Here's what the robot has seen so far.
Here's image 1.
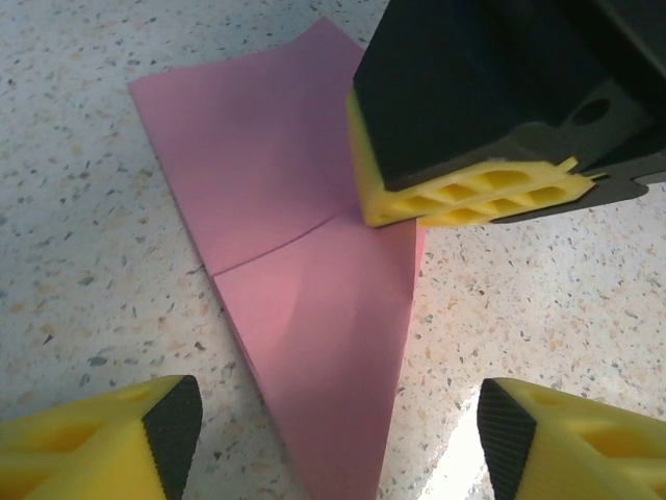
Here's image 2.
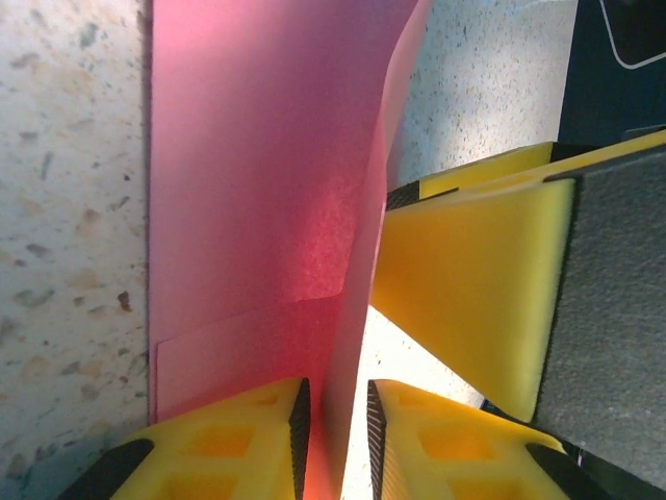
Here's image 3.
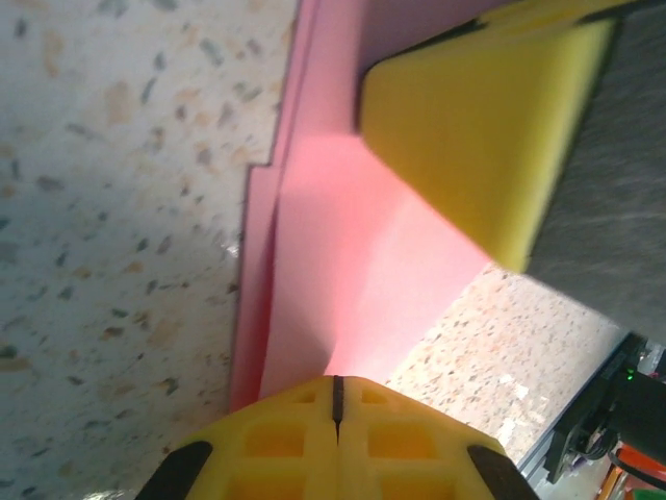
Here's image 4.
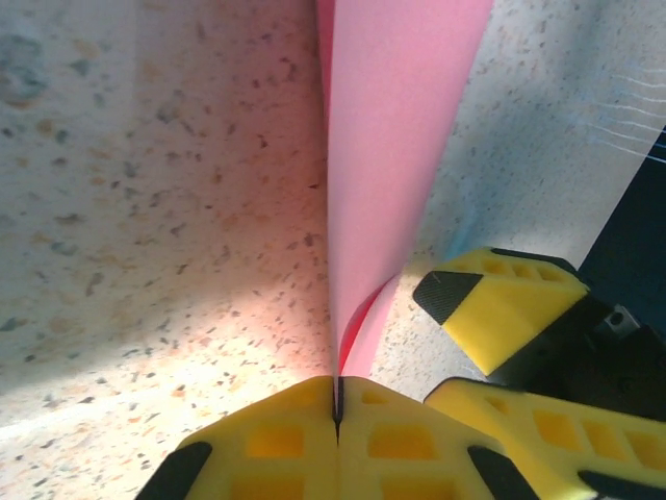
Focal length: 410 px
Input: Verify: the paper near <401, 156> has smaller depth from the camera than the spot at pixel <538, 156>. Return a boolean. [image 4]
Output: True
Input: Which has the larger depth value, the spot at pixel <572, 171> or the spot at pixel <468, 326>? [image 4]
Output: The spot at pixel <572, 171>.
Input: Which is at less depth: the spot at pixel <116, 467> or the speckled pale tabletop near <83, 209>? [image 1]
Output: The spot at pixel <116, 467>.
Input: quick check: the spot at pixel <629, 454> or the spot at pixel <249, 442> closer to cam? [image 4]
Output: The spot at pixel <249, 442>.
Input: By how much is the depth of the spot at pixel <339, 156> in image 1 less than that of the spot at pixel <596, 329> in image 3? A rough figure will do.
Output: 0.11 metres.
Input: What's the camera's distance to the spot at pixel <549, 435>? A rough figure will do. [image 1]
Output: 0.07 metres.
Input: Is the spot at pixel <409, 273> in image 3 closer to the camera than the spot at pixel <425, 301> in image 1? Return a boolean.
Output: True
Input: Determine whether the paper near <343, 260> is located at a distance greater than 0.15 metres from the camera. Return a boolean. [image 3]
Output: False
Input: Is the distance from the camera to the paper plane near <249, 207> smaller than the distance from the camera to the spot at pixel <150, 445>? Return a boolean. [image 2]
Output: False
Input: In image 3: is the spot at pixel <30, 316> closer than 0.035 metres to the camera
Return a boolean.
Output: False
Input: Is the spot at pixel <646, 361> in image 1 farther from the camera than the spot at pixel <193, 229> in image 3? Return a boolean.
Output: True
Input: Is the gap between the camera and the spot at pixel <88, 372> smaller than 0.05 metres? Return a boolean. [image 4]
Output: False
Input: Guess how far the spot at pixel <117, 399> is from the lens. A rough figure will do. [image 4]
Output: 0.09 metres.
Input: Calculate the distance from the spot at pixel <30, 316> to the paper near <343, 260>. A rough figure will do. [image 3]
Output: 0.06 metres.
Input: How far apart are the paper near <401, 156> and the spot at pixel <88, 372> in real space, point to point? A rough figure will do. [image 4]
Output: 0.10 metres.
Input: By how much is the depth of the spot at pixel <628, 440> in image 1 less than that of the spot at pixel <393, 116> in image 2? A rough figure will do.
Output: 0.06 metres.
